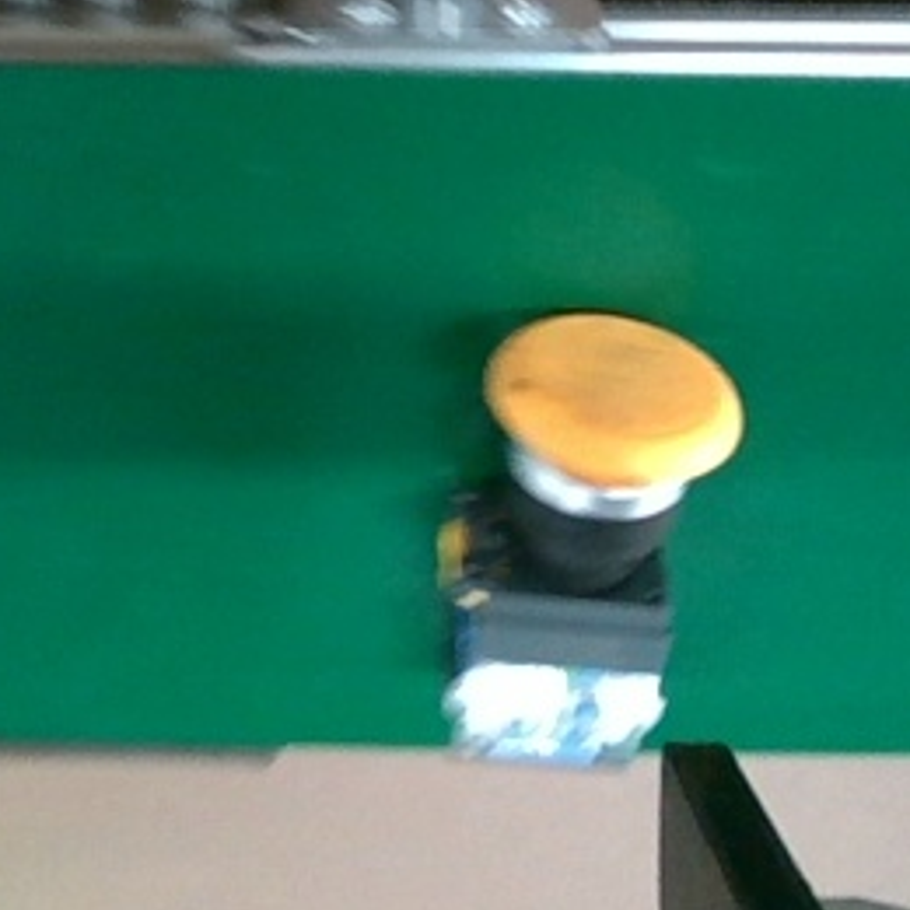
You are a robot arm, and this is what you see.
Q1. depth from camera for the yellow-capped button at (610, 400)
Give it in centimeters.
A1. About 21.6 centimeters

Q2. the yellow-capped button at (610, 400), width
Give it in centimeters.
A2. About 4.0 centimeters

